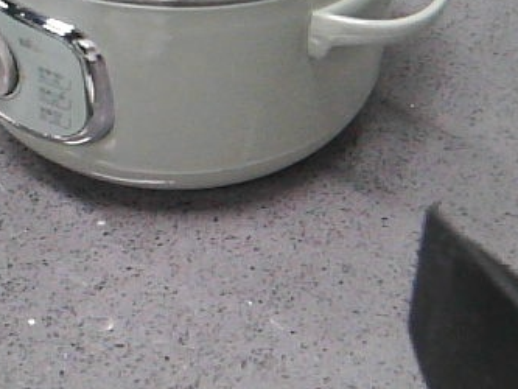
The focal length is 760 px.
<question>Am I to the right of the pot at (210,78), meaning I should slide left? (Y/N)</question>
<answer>N</answer>
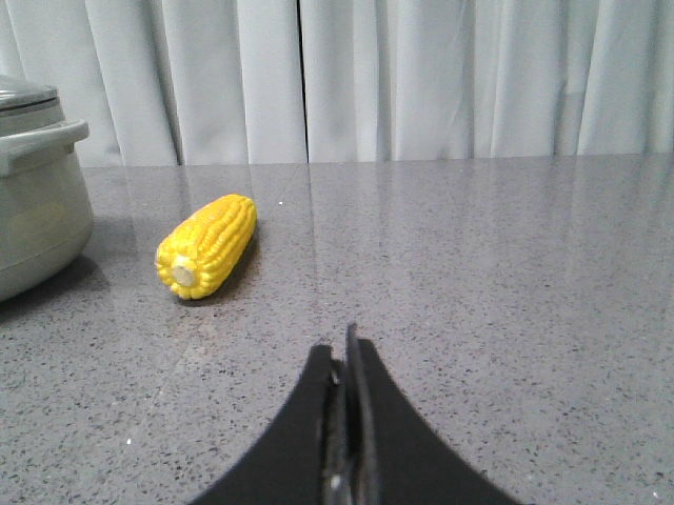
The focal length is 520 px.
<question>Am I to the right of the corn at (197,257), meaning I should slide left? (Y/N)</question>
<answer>Y</answer>
